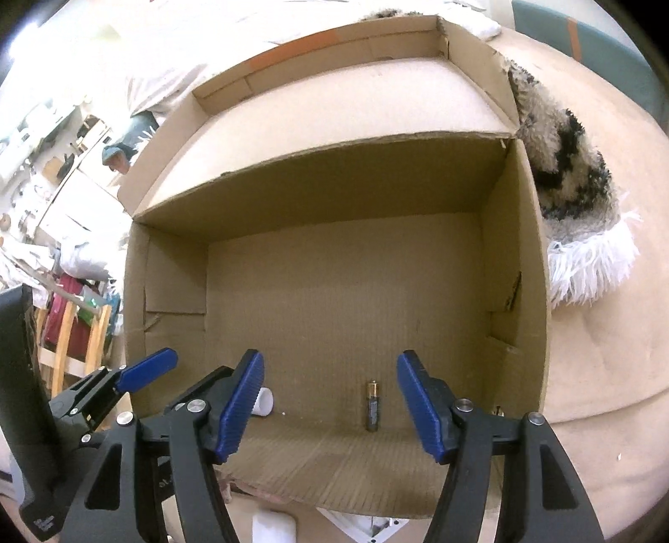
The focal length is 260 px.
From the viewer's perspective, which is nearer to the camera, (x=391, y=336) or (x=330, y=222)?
(x=391, y=336)

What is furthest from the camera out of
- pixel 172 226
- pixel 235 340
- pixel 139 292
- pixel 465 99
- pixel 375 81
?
pixel 235 340

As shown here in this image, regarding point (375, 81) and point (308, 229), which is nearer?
point (375, 81)

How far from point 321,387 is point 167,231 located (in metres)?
0.205

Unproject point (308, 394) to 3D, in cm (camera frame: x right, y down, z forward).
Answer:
(-2.3, 10.5, 20.4)

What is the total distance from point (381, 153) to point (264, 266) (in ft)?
0.526

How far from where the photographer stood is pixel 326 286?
21.5 cm

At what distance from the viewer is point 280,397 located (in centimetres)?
21.1

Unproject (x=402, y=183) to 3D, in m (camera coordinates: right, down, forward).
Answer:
(0.041, -0.054, 0.147)

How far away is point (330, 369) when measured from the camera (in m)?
0.202

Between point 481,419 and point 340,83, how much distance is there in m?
0.224

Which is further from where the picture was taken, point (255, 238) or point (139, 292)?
point (255, 238)

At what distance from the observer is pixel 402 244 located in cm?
19.9

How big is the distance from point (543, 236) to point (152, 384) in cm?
29.4

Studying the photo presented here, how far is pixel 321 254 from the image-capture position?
0.221 m

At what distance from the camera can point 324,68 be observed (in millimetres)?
204

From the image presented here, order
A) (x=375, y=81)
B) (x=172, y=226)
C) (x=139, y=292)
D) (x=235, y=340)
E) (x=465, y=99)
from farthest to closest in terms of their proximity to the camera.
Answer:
(x=235, y=340)
(x=172, y=226)
(x=139, y=292)
(x=375, y=81)
(x=465, y=99)

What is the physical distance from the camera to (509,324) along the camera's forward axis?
121 mm

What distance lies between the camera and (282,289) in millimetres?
229

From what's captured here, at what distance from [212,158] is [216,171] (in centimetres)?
2.6

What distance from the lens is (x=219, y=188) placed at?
0.146m

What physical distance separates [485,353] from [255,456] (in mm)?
182

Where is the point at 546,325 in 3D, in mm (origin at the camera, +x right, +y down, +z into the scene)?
(84, 19, 75)
